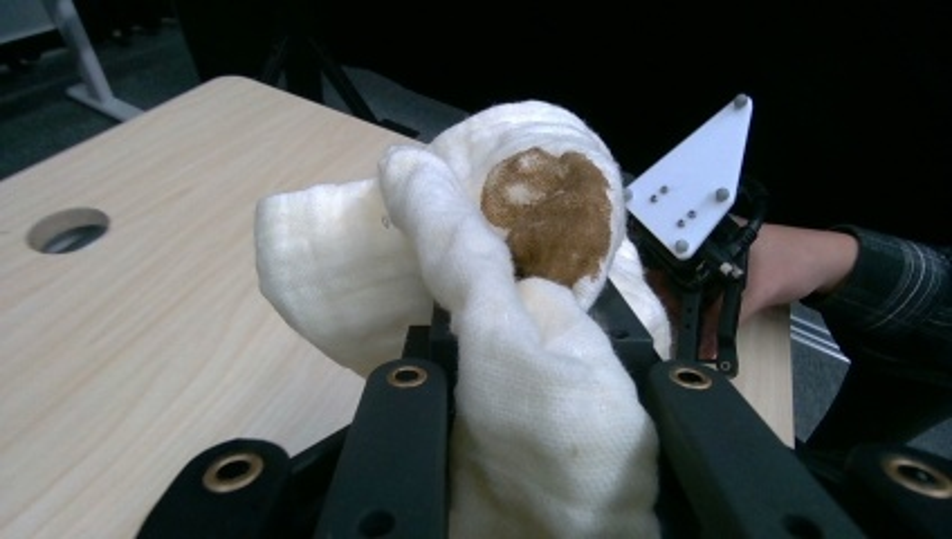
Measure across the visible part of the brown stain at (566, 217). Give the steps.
Actual span: about 2.3 cm
Endpoints: (488, 217), (609, 217)
Span in the image = 609 - 488 = 121 px
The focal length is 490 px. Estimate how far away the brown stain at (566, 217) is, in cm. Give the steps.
Distance from the camera = focal length * actual span / span in the image = 490 * 2.3 / 121 = 9.3 cm
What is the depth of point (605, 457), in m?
0.064
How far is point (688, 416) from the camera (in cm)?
6.5
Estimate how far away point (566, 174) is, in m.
0.095
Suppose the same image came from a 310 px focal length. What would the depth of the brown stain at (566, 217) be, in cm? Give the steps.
Distance from the camera = focal length * actual span / span in the image = 310 * 2.3 / 121 = 5.9 cm
